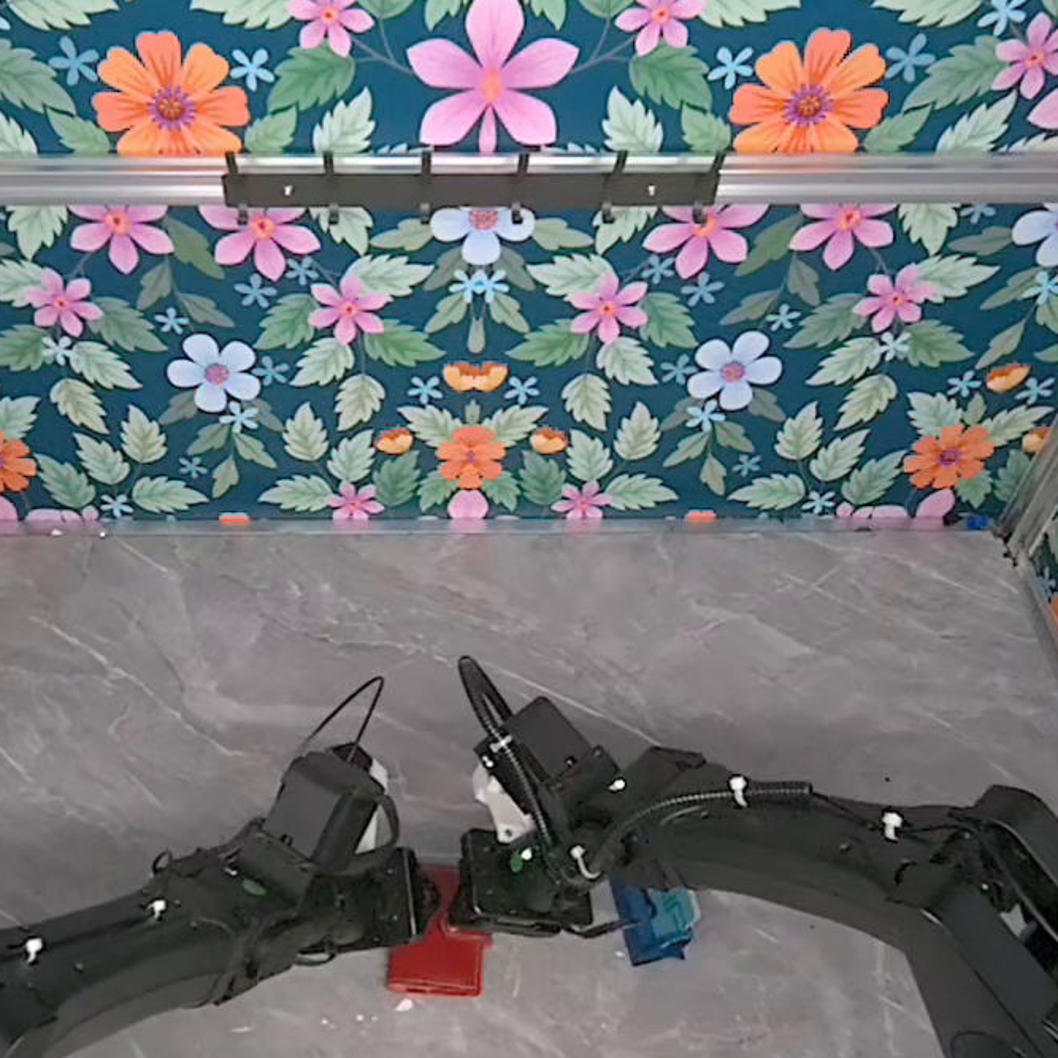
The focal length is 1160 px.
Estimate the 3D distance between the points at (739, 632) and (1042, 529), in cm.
37.2
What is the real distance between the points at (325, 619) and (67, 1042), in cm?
65.5
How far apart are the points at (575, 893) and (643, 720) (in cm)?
31.1
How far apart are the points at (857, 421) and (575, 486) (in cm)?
28.8
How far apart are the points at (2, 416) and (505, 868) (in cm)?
69.5
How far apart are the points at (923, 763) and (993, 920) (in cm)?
59.0
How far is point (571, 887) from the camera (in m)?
0.79
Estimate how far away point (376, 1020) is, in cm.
90.7
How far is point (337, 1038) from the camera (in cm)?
89.8
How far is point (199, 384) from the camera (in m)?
1.13
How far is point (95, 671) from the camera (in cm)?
112.4
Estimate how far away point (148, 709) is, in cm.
109.6
